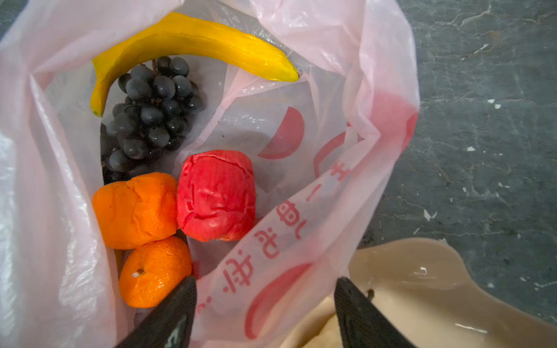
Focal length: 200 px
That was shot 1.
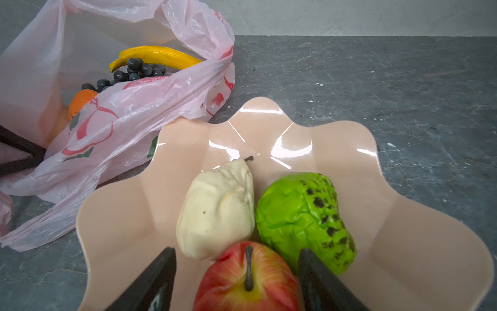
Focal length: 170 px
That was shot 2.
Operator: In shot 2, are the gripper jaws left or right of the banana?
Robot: right
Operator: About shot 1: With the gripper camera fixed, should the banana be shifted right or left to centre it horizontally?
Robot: right
